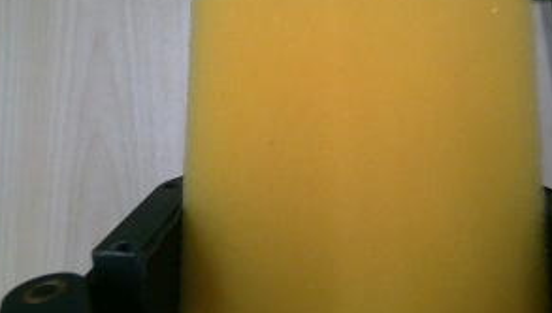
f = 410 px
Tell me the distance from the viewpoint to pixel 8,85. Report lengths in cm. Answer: 18.8 centimeters.
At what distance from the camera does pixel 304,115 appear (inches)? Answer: It's about 2.7 inches away.
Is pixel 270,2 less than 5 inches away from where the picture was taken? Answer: Yes.
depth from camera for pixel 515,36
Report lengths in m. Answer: I'd say 0.067 meters.
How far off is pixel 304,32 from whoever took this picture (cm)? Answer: It's roughly 7.1 centimeters from the lens.
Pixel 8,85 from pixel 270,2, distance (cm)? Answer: It's about 16.2 centimeters.
